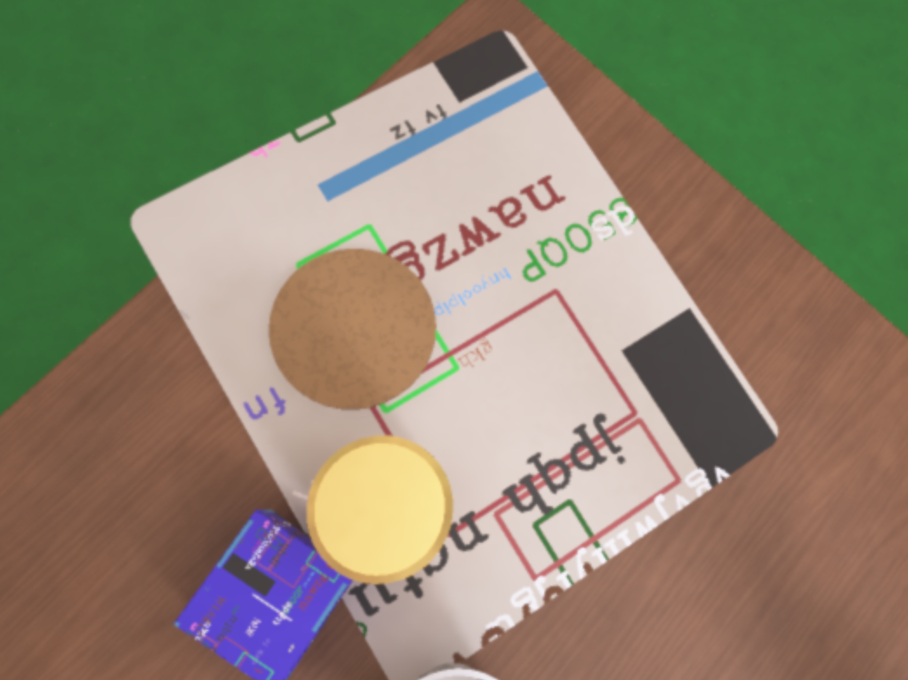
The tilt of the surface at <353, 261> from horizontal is 0°.
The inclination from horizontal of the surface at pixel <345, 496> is 0°.
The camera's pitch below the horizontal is 78°.
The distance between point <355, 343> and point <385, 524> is 6.4 inches.
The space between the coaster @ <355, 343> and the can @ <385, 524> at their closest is 1.1 inches.
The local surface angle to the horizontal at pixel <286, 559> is 0°.
